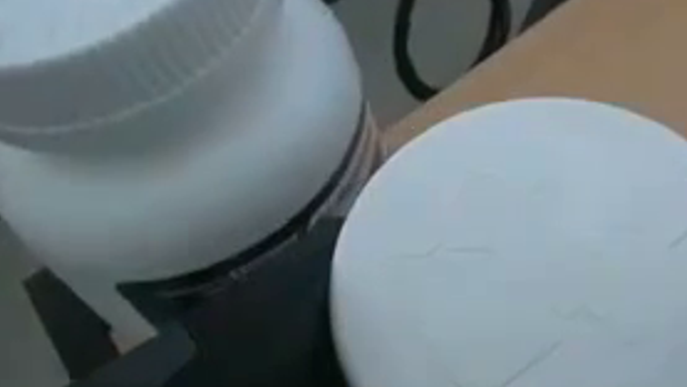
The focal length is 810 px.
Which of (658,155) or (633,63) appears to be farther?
(633,63)

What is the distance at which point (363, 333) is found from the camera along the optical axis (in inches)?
3.26

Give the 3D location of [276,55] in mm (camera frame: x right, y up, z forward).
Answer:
(-9, 20, 120)

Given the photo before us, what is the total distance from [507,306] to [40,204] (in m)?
0.075

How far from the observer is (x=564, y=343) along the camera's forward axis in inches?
3.04

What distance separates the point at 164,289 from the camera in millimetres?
126

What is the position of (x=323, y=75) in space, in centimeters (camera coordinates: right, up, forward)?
(-0.3, 1.8, 12.5)

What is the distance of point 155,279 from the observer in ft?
0.410

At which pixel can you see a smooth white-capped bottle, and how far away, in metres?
(561,316), 0.079 metres

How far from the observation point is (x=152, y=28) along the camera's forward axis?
10.5 cm

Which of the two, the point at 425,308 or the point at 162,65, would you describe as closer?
the point at 425,308

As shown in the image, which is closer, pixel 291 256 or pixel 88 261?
pixel 291 256

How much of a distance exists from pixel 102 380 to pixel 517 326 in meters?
0.037

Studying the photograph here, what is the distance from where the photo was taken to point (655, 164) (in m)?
0.085

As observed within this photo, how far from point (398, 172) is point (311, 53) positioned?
4.0cm

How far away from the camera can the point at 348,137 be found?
0.127 m

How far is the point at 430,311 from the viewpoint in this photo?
8.2cm
